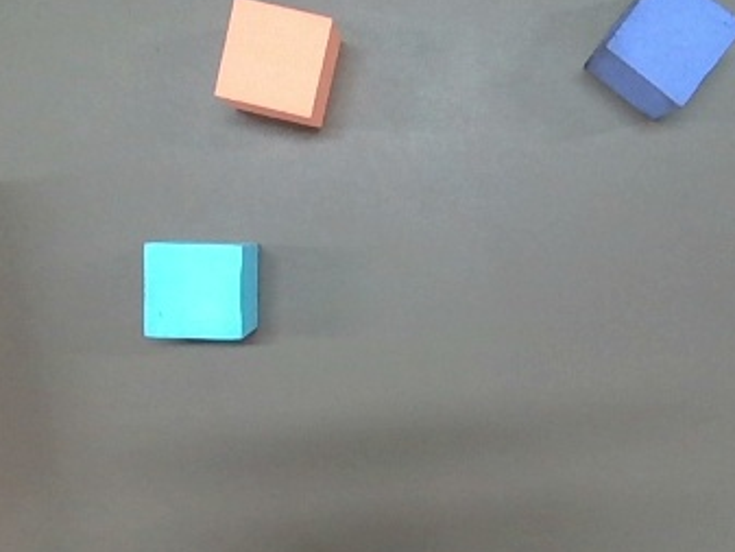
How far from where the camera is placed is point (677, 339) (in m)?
0.575

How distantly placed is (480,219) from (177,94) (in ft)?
0.722

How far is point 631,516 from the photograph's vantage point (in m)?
0.582

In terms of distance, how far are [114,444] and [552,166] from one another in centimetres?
36.0

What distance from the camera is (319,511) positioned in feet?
1.934

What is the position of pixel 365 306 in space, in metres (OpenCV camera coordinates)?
(-0.001, 0.022, 0.582)

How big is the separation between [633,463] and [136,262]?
0.372m

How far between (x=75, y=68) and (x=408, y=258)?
0.258 meters

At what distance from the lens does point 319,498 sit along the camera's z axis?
1.933 ft

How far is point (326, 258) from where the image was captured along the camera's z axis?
0.581 meters

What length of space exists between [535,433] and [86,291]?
32.7 centimetres

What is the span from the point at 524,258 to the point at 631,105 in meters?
0.122

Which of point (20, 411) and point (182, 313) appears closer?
point (182, 313)

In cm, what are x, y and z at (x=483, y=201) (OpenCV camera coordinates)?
(7.8, -4.9, 57.5)

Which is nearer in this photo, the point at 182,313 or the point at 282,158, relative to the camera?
the point at 182,313

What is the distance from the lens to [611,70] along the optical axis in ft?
1.768

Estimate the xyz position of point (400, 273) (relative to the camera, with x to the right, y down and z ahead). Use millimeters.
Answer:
(22, -1, 580)

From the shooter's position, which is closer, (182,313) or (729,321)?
(182,313)

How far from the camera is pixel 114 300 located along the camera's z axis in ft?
1.929

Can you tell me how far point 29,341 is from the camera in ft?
1.941

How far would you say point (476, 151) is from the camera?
57.4 cm
